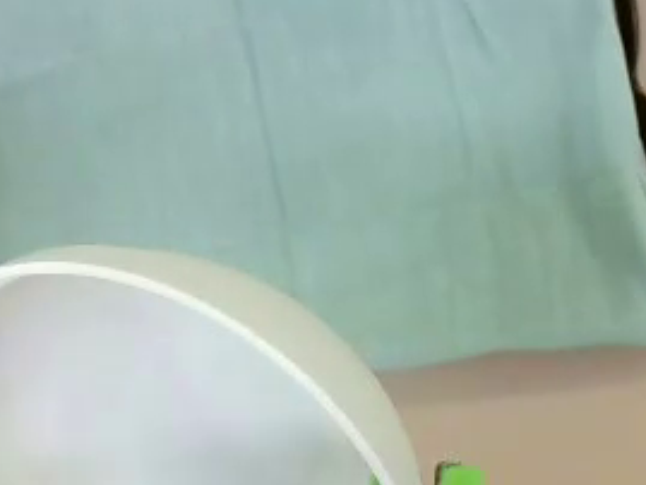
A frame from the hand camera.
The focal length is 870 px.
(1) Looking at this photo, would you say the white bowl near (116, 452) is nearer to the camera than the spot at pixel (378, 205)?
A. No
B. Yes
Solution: B
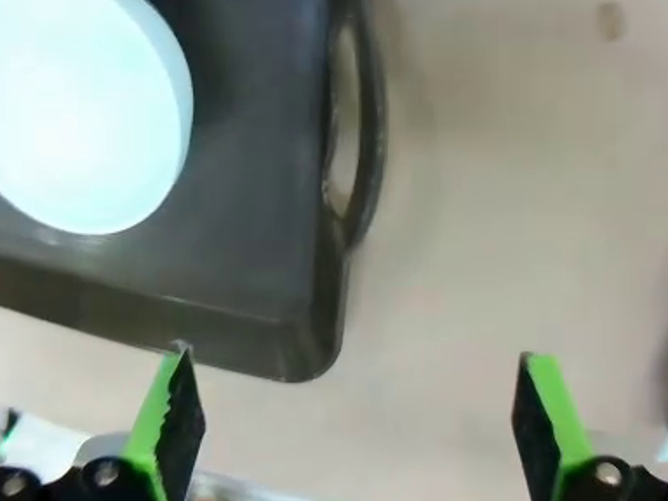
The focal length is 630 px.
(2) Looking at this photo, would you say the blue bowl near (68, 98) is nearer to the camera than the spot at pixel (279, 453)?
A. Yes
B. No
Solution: A
